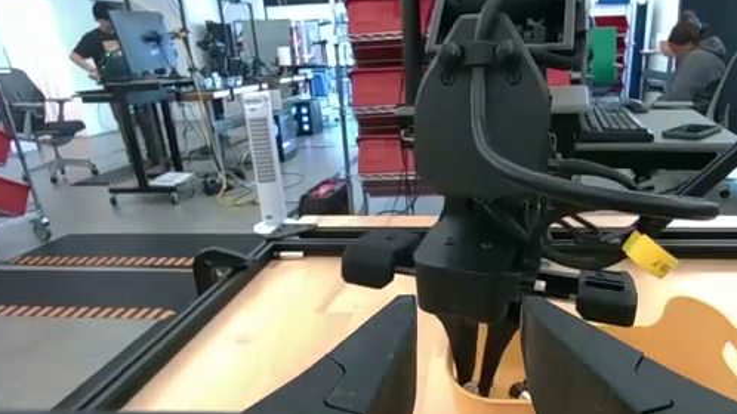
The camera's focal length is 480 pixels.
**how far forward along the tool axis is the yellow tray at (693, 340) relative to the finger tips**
~226 millimetres

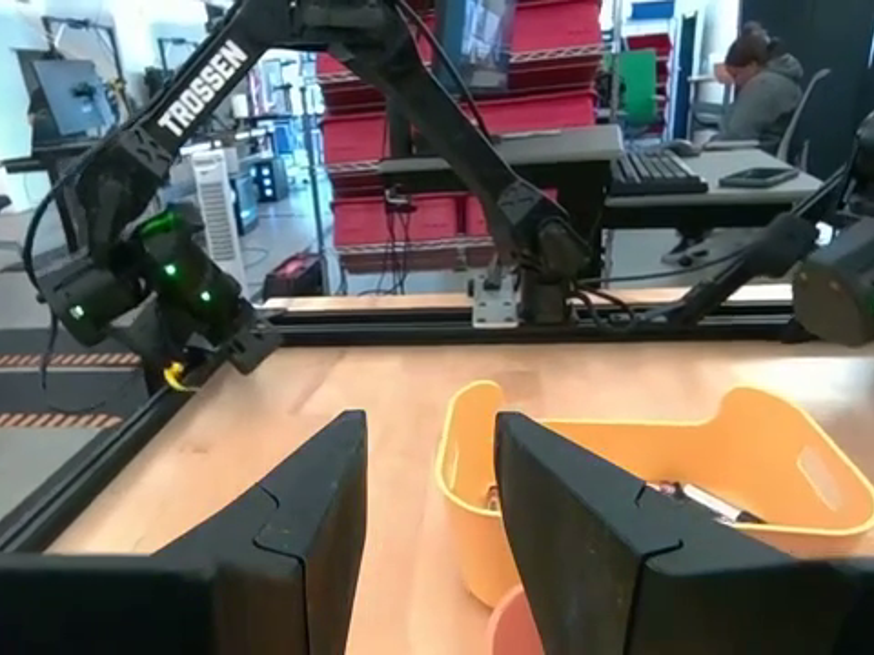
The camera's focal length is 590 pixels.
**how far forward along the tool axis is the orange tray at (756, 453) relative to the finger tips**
~222 millimetres

